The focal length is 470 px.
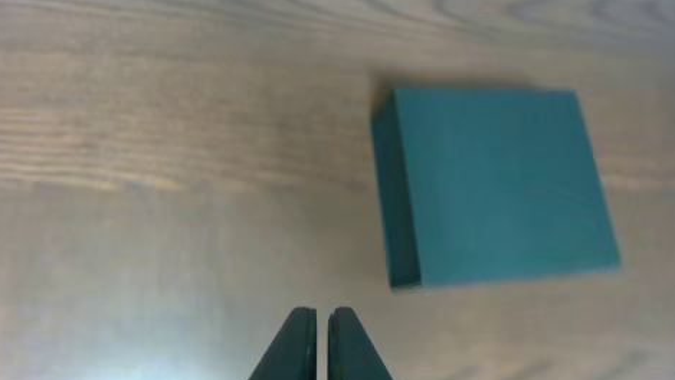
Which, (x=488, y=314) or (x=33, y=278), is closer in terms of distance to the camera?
(x=33, y=278)

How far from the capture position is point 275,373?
67mm

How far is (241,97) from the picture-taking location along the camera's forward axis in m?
0.489

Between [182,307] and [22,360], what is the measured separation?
132 millimetres

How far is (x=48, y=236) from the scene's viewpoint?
411 mm

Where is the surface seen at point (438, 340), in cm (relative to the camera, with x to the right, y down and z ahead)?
(9.8, 14.6, 46.9)

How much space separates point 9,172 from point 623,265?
64.5 cm

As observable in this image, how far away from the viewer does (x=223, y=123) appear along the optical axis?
47.7cm

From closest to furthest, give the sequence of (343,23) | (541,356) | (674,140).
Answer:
(541,356), (343,23), (674,140)

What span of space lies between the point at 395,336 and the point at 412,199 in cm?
14.1

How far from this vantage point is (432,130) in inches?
17.12

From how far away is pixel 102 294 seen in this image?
41.0 centimetres

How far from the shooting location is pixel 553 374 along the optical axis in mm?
486

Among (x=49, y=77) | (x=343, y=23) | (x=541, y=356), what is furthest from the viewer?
(x=343, y=23)

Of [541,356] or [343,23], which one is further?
[343,23]

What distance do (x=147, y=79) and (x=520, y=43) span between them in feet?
1.487

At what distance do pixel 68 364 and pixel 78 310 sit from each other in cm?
4.4

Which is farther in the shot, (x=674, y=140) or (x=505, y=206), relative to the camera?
(x=674, y=140)

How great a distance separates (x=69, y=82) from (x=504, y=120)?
17.01 inches

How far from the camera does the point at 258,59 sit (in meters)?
0.505

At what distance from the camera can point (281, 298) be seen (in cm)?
44.5

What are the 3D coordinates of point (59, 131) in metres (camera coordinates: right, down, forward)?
(-0.268, -0.056, 0.437)

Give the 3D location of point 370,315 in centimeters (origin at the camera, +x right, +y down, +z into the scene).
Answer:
(3.1, 12.1, 46.0)
